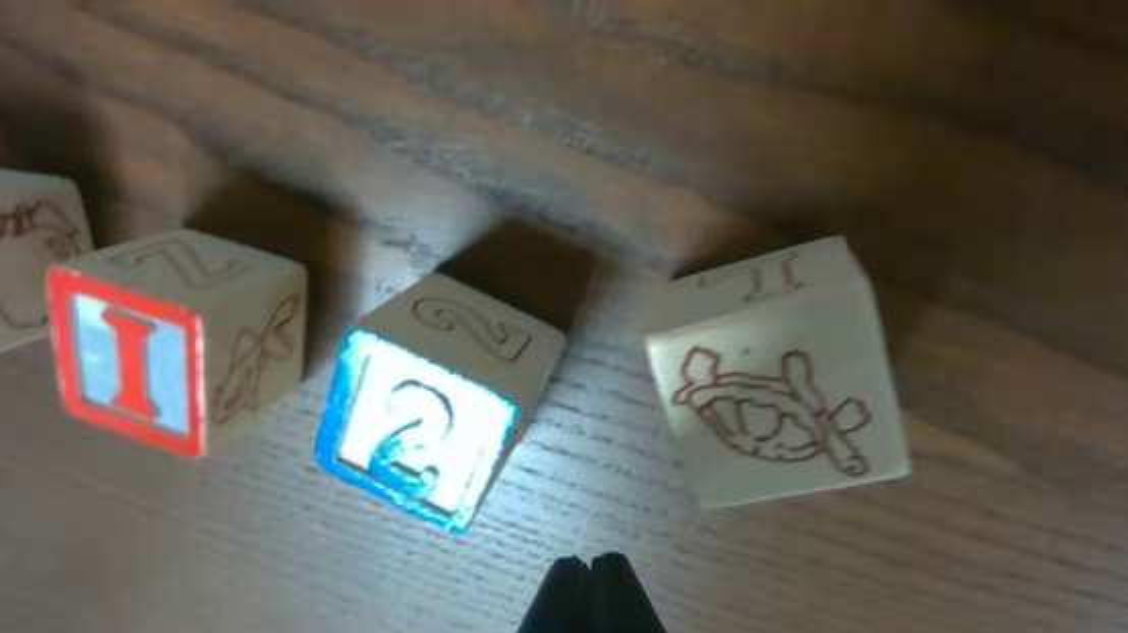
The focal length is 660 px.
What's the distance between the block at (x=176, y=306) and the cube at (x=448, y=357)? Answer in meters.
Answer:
roughly 0.046 m
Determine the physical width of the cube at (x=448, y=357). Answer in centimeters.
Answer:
Best guess: 3.0 cm.
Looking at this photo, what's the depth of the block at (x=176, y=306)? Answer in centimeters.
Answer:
Roughly 10.6 cm.
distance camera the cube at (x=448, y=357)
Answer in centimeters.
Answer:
The depth is 10.2 cm.
